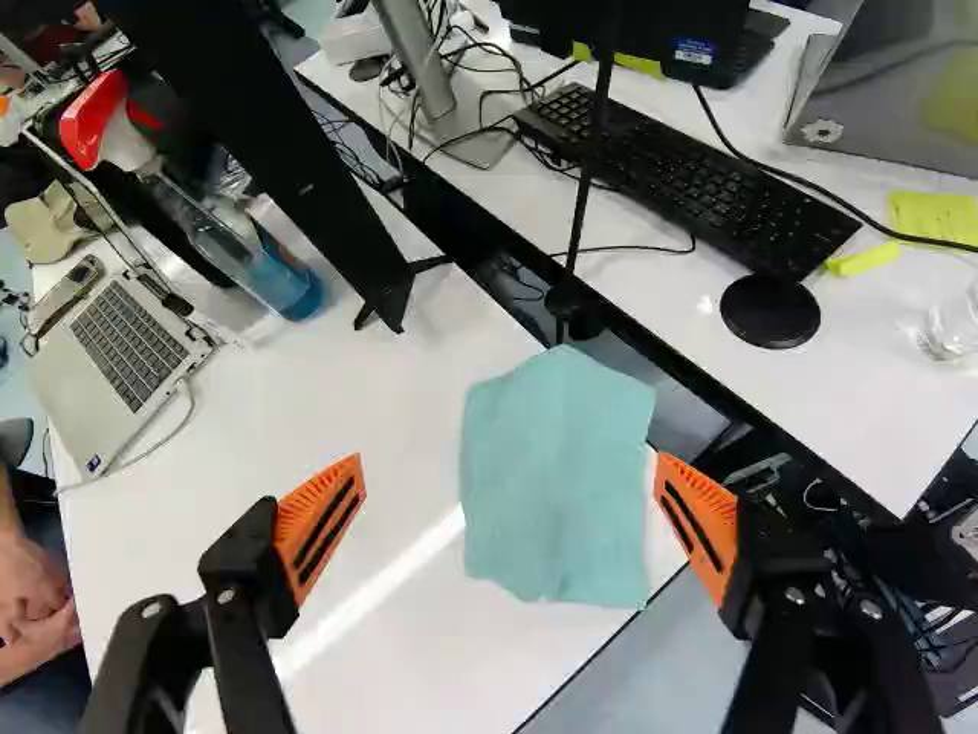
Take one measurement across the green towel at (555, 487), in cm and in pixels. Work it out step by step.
True size ~ 23.4 cm
Opposite edges: (554, 602), (558, 346)
Apparent size = sqrt((558 - 554)**2 + (602 - 346)**2) = 256 px
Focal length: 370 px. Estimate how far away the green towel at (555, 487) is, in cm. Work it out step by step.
Depth = focal length * true size / apparent size = 370 * 23.4 / 256 = 33.8 cm
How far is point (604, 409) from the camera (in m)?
0.346
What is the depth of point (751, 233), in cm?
38.5
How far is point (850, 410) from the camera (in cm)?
32.6
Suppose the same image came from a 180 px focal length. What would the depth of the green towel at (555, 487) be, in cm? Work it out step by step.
Depth = focal length * true size / apparent size = 180 * 23.4 / 256 = 16.5 cm
